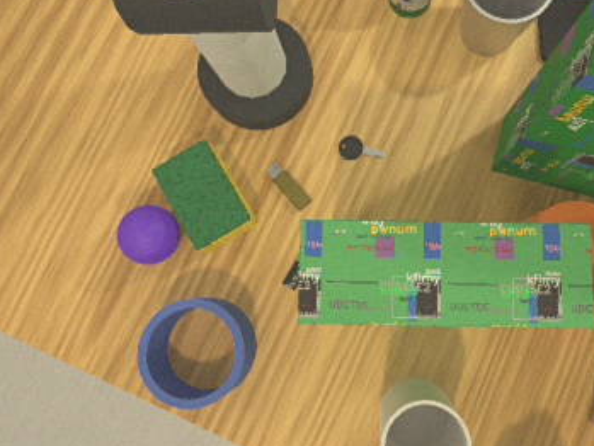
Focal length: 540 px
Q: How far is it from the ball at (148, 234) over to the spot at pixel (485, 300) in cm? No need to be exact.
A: 31 centimeters
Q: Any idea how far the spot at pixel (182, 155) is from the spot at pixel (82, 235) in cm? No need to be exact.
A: 13 centimeters
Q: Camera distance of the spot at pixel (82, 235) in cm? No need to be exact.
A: 56 centimeters
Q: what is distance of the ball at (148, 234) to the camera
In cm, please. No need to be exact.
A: 49 centimeters
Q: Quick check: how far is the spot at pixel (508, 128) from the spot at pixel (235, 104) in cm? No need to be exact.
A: 25 centimeters
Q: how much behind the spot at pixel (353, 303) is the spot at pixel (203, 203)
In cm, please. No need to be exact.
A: 21 centimeters
